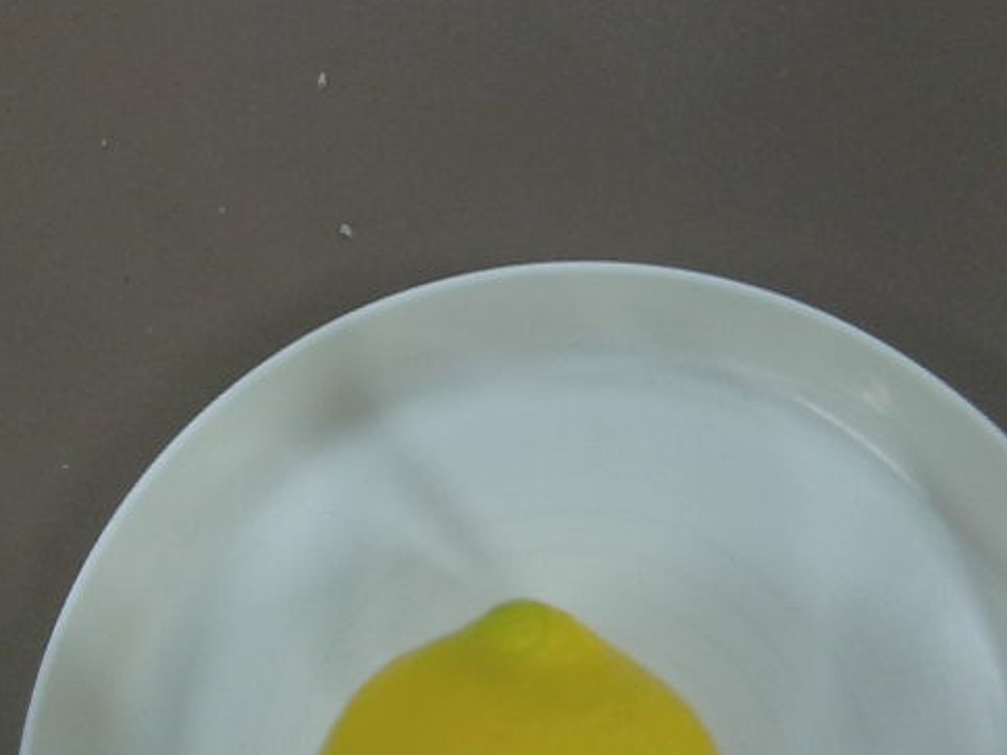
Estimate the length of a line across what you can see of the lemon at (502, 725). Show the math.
Real size ≈ 6.1 cm
Edges: (336, 725), (702, 725)
Apparent size = 702 − 336 = 366 px
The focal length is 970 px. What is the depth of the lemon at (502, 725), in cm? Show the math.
Distance = focal length × real size ÷ apparent size = 970 × 6.1 ÷ 366 = 16.2 cm
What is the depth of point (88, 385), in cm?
18.4
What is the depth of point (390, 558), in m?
0.170
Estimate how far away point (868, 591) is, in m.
0.162
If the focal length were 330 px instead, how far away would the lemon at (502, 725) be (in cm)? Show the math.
Distance = focal length × real size ÷ apparent size = 330 × 6.1 ÷ 366 = 5.5 cm
